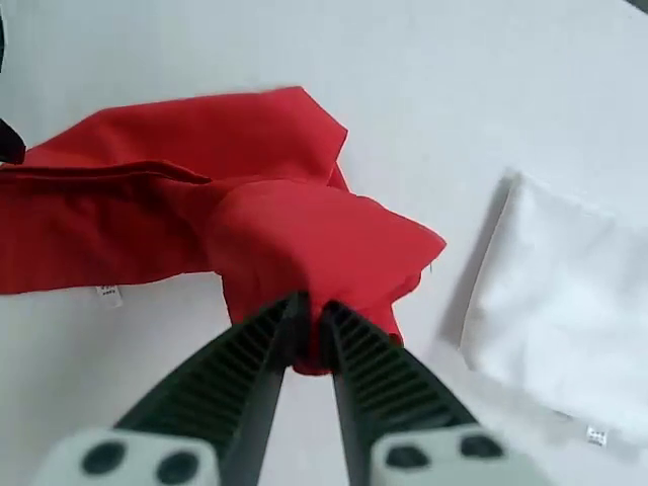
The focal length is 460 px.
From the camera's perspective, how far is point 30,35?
30.4cm

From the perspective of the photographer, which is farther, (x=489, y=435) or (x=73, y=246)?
(x=73, y=246)

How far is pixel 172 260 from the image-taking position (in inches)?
11.22

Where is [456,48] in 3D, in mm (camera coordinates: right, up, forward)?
(88, 141, 331)

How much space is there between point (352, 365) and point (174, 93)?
0.267 meters

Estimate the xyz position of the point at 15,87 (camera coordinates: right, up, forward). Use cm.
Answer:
(-21.0, 10.3, 30.0)

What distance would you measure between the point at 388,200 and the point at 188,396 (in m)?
0.242

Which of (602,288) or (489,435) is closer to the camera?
(489,435)

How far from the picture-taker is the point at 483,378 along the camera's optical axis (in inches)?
12.12

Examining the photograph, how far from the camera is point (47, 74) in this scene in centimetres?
30.3

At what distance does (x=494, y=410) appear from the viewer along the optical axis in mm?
306

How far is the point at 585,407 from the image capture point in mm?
277

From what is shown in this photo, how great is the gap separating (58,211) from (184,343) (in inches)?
4.35

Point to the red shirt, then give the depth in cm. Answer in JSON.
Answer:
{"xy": [163, 163], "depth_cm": 27.3}

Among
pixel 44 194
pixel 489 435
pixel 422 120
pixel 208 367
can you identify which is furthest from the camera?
pixel 422 120

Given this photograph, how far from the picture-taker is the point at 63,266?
280mm

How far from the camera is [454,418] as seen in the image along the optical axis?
3.35 inches

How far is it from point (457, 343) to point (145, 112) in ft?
0.821
